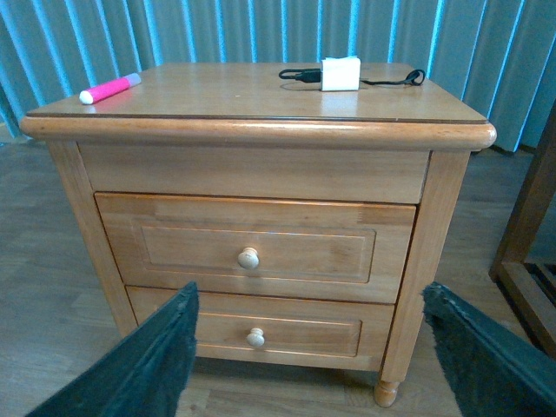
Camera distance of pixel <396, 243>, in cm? Approximately 40.3 cm
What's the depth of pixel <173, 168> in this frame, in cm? Approximately 38.3 cm
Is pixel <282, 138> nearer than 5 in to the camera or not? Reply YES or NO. NO
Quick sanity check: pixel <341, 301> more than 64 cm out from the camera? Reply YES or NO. NO
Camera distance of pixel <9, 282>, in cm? Approximately 91.5 cm
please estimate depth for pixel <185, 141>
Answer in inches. Approximately 13.9 in
